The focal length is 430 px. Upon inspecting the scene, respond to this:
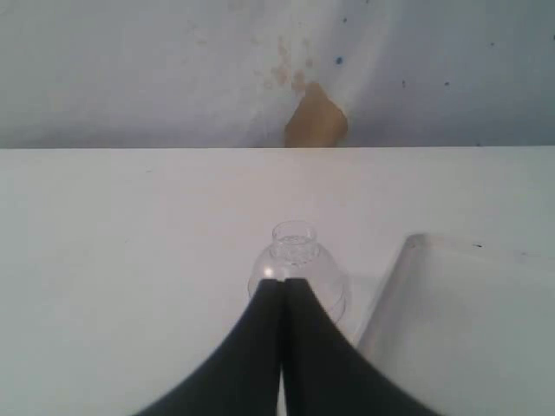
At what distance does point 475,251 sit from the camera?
45.1cm

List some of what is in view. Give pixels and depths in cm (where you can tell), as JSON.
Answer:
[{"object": "clear domed lid", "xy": [295, 263]}, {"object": "tray", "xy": [460, 329], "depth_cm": 36.4}]

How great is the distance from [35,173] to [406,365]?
1.915 ft

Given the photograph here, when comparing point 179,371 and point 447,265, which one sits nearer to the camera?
point 179,371

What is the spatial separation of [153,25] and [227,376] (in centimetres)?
68.7

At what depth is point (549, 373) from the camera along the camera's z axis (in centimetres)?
32.4

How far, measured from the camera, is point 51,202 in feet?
1.880

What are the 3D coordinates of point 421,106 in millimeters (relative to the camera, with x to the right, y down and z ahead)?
(239, -136, 708)

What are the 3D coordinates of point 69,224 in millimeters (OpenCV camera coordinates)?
(-251, 43, 525)

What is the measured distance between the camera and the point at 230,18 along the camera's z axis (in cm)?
66.1

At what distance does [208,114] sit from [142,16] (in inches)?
7.10

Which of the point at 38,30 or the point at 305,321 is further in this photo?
the point at 38,30

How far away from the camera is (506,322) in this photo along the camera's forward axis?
369mm

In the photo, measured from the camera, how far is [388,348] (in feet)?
1.144

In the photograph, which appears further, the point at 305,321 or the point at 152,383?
the point at 152,383

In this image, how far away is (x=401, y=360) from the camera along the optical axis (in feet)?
1.112

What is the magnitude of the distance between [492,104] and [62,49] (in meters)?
0.700

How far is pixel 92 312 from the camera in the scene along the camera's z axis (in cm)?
39.4
